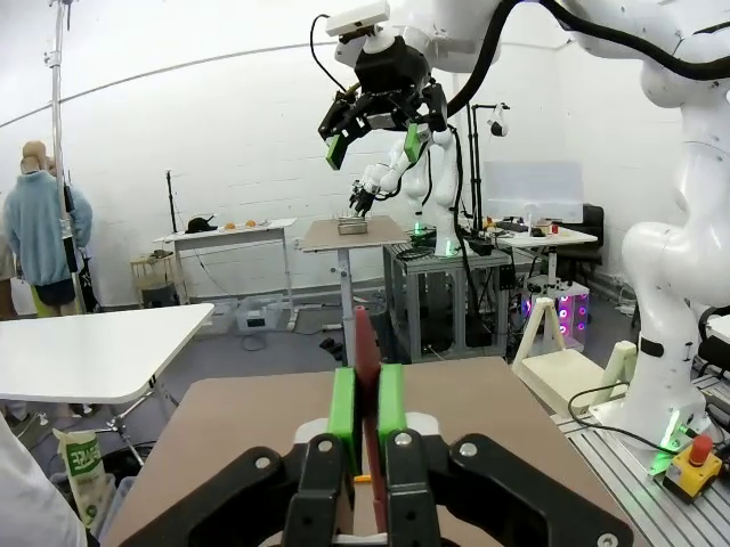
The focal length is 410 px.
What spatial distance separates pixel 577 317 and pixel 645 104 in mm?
1943

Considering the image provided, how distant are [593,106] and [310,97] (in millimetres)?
2771

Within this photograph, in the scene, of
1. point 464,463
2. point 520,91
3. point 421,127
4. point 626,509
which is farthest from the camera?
point 520,91

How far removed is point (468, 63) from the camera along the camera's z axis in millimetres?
520

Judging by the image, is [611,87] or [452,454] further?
[611,87]

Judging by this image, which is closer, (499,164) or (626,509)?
(626,509)

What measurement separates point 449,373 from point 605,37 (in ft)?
1.978

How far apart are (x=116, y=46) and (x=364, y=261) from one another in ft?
11.829

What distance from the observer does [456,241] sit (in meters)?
2.250

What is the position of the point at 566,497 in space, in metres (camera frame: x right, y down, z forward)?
(0.048, 0.051, 0.082)

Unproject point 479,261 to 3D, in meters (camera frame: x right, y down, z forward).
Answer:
(0.626, -0.122, 2.225)

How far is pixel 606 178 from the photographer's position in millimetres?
3405

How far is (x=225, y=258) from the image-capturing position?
3898mm

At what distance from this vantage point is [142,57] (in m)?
3.423

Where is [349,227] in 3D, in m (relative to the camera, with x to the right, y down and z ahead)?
(-0.097, -0.339, 2.478)

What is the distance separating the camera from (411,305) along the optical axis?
2.283 metres

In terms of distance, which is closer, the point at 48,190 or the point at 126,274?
the point at 48,190

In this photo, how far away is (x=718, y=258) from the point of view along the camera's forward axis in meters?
0.457

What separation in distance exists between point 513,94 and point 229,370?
12.210ft

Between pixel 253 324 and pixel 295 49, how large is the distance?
262.6 cm

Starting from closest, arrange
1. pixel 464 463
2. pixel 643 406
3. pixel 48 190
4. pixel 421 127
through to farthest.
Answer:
pixel 464 463 → pixel 421 127 → pixel 643 406 → pixel 48 190

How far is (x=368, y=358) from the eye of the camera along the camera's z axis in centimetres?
15.2

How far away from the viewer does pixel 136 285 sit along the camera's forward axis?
3417 mm
